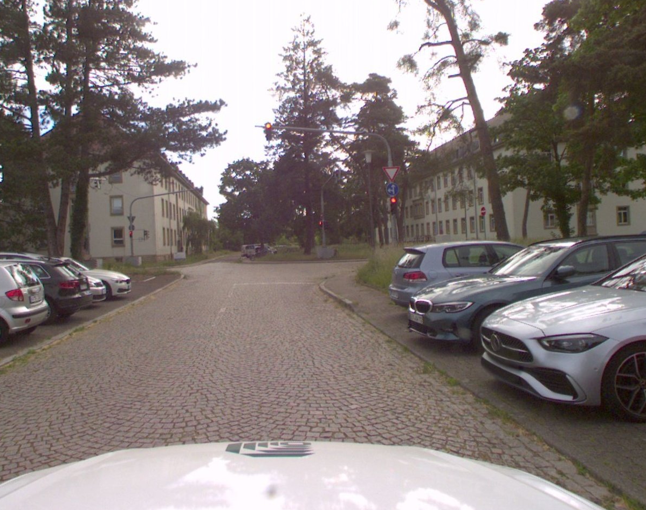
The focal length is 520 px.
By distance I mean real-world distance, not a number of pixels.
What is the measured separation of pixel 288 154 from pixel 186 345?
142 ft

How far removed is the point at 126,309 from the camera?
48.0 ft

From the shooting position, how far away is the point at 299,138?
51467mm

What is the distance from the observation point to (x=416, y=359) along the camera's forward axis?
741 cm

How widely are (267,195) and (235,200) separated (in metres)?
12.2

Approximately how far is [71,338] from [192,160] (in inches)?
776

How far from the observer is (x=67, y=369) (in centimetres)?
682

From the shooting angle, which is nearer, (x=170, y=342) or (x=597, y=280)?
(x=597, y=280)

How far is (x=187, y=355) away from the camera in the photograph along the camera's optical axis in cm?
741

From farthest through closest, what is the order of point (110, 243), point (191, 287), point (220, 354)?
point (110, 243)
point (191, 287)
point (220, 354)

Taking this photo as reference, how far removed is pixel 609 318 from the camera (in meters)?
4.81

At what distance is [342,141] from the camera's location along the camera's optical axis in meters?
49.4

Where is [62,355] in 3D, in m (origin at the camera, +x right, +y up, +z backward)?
(-4.20, -1.59, -7.95)

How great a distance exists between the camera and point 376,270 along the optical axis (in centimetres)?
1835

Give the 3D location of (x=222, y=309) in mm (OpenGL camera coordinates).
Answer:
(-2576, -1347, -12898)

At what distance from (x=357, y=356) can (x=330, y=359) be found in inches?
17.5

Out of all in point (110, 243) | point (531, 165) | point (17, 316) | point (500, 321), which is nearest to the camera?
point (500, 321)

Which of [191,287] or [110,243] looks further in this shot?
[110,243]

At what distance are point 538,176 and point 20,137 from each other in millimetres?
29904

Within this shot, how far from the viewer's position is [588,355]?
471 centimetres

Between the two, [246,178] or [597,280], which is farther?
[246,178]

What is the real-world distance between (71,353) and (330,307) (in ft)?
22.1

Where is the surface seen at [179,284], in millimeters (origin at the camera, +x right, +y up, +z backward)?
(-6777, -1365, -23680)
